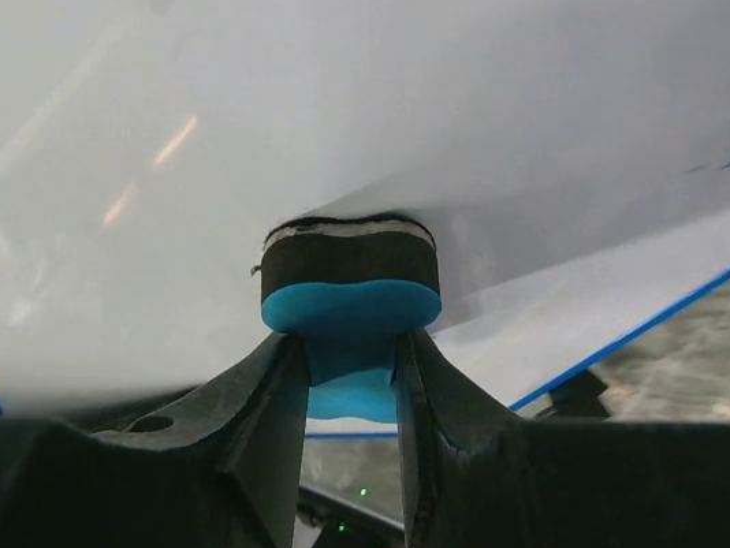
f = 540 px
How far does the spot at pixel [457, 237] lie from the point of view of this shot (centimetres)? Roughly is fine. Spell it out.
fourteen centimetres
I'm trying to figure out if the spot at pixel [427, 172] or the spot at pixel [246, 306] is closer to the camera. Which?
the spot at pixel [427, 172]
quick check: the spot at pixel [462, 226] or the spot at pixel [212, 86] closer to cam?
the spot at pixel [212, 86]
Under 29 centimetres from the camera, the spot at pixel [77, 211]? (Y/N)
Y
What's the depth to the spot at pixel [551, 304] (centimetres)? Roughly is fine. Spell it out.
seventeen centimetres
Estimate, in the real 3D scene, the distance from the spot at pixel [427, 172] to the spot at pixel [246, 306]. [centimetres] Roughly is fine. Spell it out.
seven centimetres
